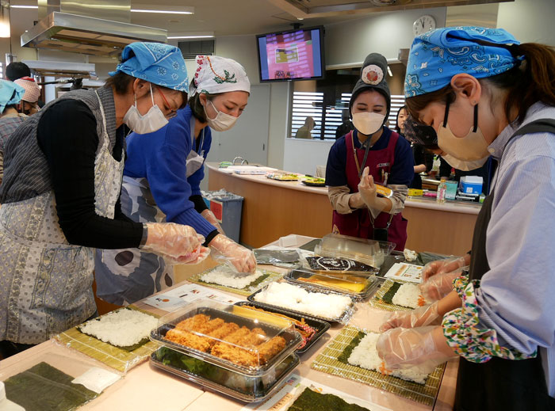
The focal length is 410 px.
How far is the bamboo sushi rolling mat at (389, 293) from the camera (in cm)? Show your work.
Endpoints: (370, 300), (409, 309)
True size ≈ 15.9 cm
Size in pixels = √((409 − 370)² + (309 − 300)²) = 40 px
Depth = focal length × true size / size in pixels = 410 × 15.9 / 40 = 163.0 cm
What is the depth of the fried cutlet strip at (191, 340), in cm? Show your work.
Endpoints: (165, 333), (210, 346)
True size ≈ 12.8 cm
Size in pixels = √((210 − 165)² + (346 − 333)²) = 47 px
Depth = focal length × true size / size in pixels = 410 × 12.8 / 47 = 111.7 cm
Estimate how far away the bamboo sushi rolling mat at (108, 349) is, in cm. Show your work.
Endpoints: (55, 340), (150, 340)
True size ≈ 28.0 cm
Size in pixels = 150 − 55 = 95 px
Depth = focal length × true size / size in pixels = 410 × 28.0 / 95 = 120.8 cm
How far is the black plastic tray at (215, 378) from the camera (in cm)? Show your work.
Endpoints: (150, 356), (299, 363)
True size ≈ 38.4 cm
Size in pixels = √((299 − 150)² + (363 − 356)²) = 149 px
Depth = focal length × true size / size in pixels = 410 × 38.4 / 149 = 105.7 cm
